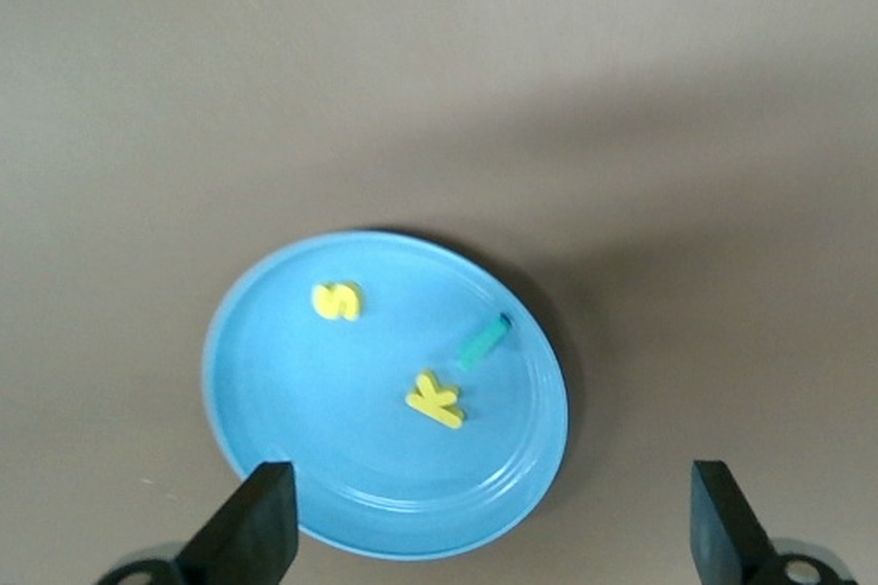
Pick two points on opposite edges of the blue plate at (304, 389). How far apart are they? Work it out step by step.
Physical size ~ 19.8 cm
Opposite edges: (248, 273), (527, 515)
Size in the image = sqrt((527 - 248)**2 + (515 - 273)**2) = 369 px
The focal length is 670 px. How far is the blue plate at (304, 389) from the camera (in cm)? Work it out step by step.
Depth = focal length * physical size / size in the image = 670 * 19.8 / 369 = 36.0 cm
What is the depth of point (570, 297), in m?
0.356
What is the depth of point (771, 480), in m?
0.375
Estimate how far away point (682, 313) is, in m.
0.352
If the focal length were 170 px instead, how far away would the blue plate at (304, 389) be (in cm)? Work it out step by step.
Depth = focal length * physical size / size in the image = 170 * 19.8 / 369 = 9.1 cm
